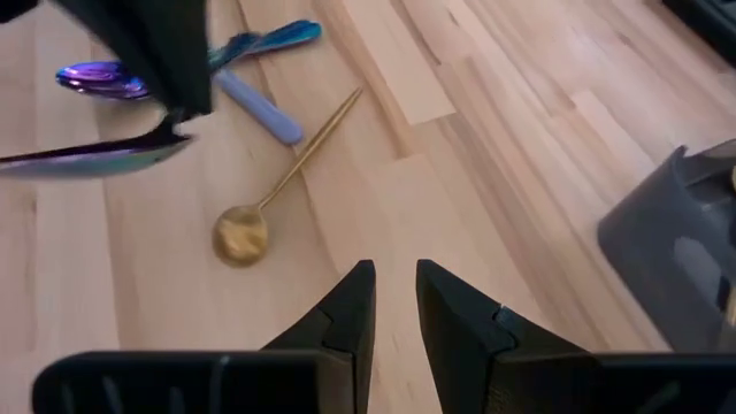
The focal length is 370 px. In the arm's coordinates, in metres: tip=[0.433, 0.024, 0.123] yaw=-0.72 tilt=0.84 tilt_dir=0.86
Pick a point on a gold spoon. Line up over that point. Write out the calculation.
Gold spoon: at (242, 229)
Spot straight below the gripper: (387, 339)
Gap right in the picture ≈ -0.094 m
Gap up in the picture ≈ 0.066 m
Picture right, in the arm's axes = (cos(yaw), sin(yaw)) = (cos(-0.72), sin(-0.72)) = (0.752, -0.659)
Picture up, in the arm's axes = (-sin(yaw), cos(yaw)) = (0.659, 0.752)
Move = gap right × picture right + gap up × picture up = -0.094 × (0.752, -0.659) + 0.066 × (0.659, 0.752) = (-0.027, 0.112) m
Goal = tip + move = (0.433, 0.024) + (-0.027, 0.112) = (0.406, 0.136) m
Length of the move = √((-0.027)² + 0.112²) = 0.115 m
Lined up before the move (within 0.02 m)? 0.115 ≥ 0.02, so no
